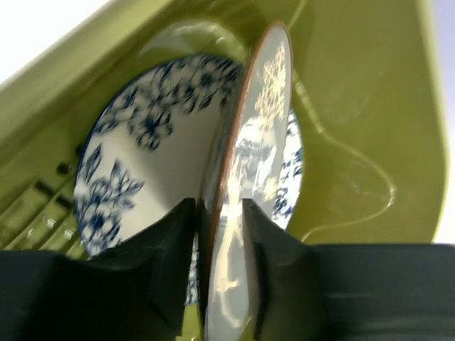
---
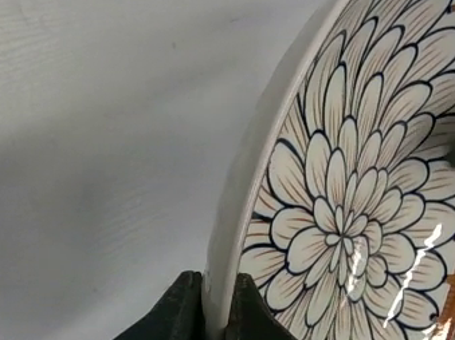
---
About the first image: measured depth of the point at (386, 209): 10.1 in.
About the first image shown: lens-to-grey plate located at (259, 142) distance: 5.9 in.
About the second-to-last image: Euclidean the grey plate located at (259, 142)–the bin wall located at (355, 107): 4.9 in.
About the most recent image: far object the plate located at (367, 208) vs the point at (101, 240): The point at (101, 240).
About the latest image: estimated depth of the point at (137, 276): 13.4 in.
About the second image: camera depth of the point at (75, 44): 12.4 in.
